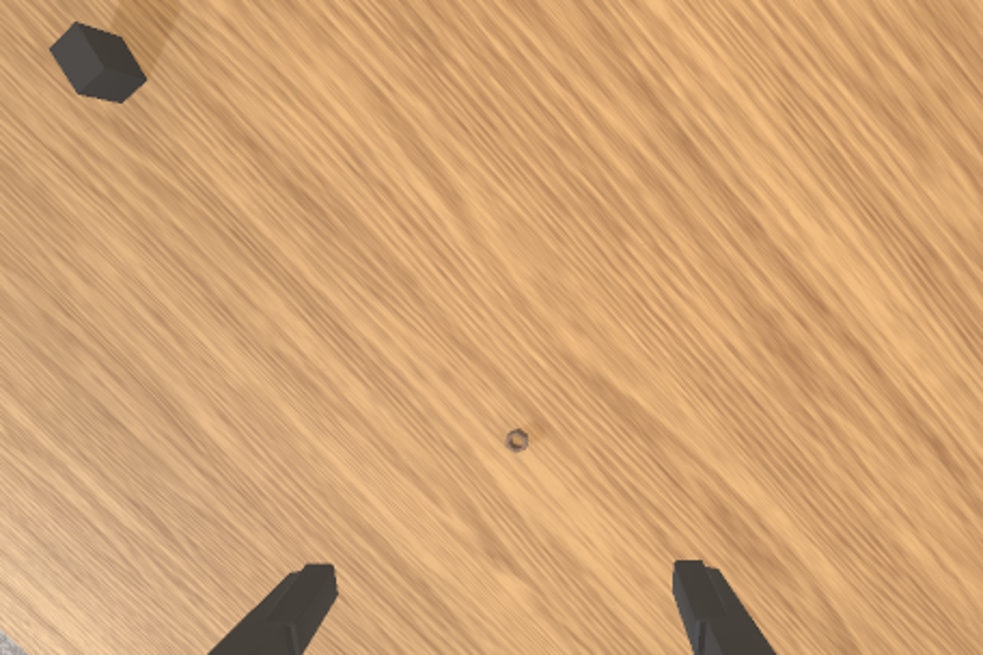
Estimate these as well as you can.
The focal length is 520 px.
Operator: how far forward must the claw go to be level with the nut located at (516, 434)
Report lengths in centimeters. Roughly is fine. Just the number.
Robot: 14
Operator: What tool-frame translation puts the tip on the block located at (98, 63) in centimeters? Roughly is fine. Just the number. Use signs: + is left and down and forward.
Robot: [18, -14, 15]
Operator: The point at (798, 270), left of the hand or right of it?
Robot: right
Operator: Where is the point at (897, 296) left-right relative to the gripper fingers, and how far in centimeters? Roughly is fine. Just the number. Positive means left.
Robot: -14
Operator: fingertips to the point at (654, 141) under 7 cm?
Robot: no
